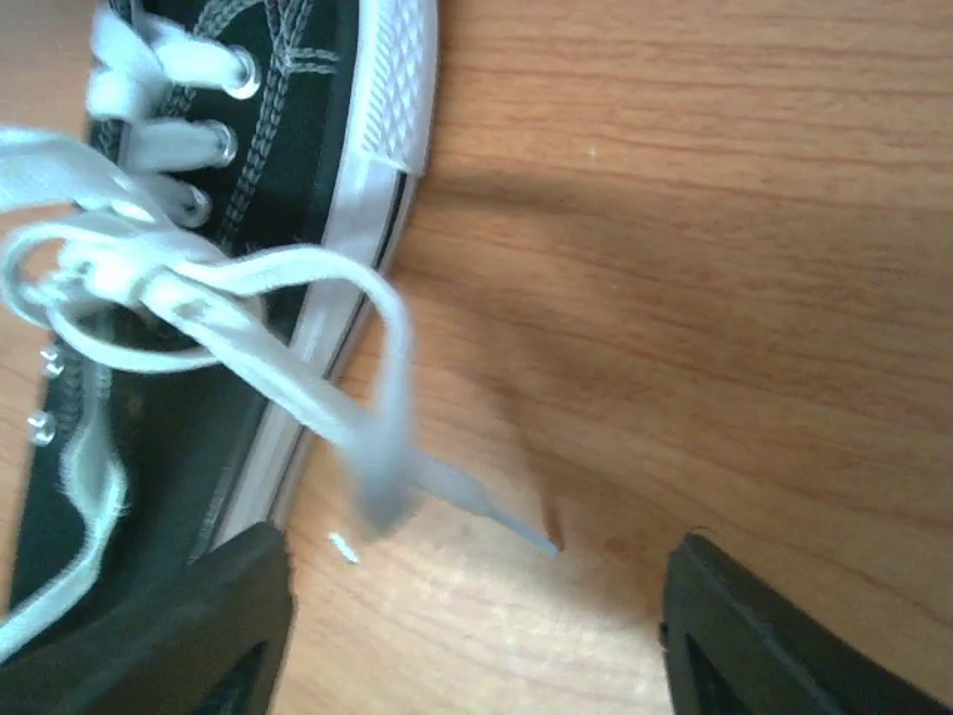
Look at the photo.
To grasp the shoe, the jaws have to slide left.
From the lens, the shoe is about 12.8 cm away.
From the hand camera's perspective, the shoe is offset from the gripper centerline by 5.0 cm up.
